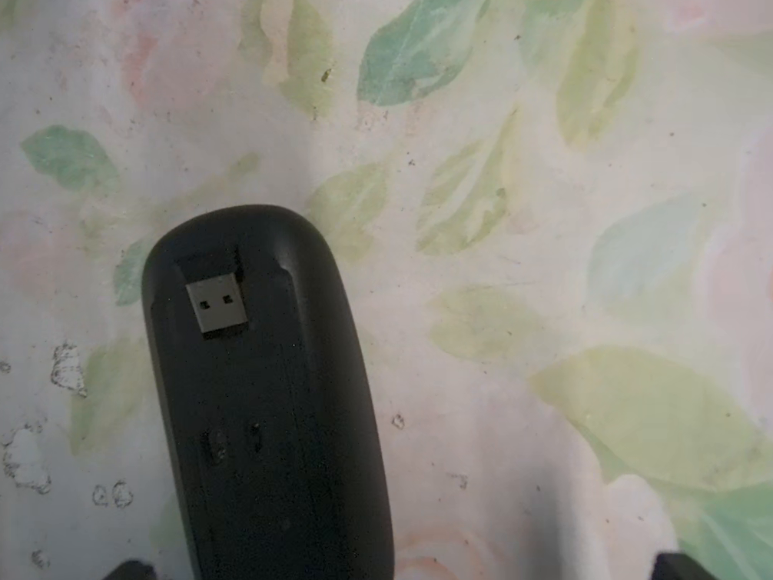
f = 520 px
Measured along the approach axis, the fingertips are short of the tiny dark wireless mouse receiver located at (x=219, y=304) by 47mm.
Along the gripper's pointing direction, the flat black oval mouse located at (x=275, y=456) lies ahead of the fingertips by 30mm.
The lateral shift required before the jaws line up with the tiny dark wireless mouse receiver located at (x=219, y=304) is 45mm to the left.
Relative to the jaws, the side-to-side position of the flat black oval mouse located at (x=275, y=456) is 31mm to the left.
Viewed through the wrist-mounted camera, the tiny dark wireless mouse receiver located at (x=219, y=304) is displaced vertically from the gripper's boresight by 24mm up.
